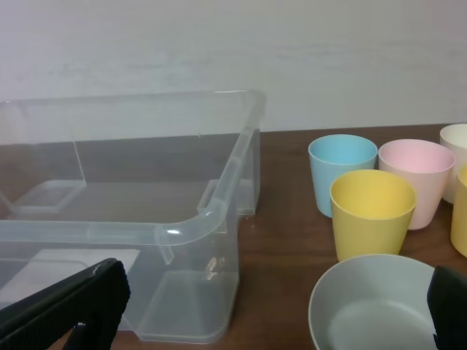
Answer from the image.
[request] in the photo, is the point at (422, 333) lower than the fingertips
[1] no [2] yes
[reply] 2
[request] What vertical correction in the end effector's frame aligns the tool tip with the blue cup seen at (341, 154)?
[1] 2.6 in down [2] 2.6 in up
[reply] 1
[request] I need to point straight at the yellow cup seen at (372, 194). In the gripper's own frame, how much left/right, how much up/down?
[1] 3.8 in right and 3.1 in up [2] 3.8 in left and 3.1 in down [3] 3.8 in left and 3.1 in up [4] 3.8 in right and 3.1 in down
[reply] 4
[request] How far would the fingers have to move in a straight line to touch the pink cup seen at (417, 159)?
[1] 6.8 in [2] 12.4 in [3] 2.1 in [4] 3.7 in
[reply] 2
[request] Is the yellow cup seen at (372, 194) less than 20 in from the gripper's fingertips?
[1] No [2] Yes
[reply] 2
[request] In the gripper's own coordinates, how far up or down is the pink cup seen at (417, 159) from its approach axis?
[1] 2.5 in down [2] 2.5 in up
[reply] 1
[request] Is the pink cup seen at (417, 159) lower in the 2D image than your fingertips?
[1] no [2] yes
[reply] 1
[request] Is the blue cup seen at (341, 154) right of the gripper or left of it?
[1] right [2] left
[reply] 1
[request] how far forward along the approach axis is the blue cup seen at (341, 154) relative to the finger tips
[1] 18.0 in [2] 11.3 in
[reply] 2
